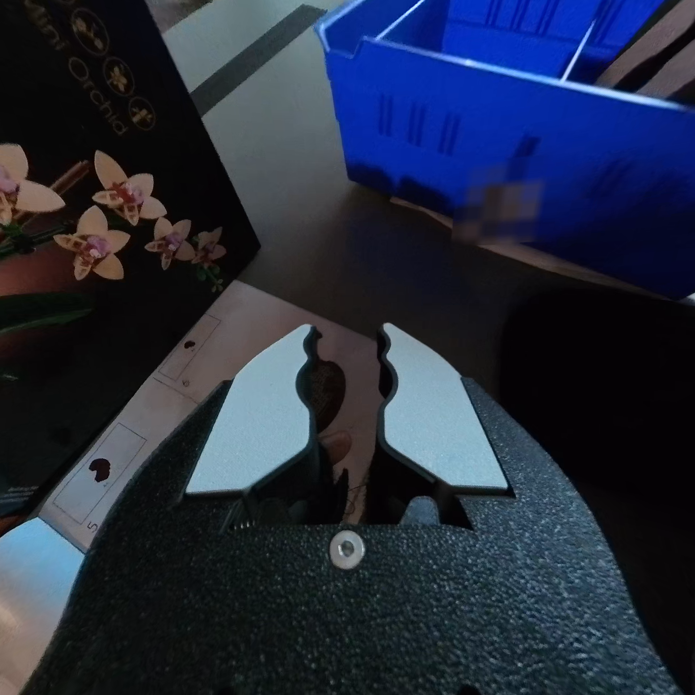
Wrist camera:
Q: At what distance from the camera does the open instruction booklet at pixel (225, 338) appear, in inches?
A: 8.7 inches.
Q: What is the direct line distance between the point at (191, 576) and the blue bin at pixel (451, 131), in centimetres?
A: 23.6 centimetres.
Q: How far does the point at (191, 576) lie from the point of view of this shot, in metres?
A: 0.047 metres.
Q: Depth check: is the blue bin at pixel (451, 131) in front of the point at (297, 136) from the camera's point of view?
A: Yep.
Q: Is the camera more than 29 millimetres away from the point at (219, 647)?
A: Yep.
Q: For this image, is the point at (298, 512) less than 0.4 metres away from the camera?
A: Yep.
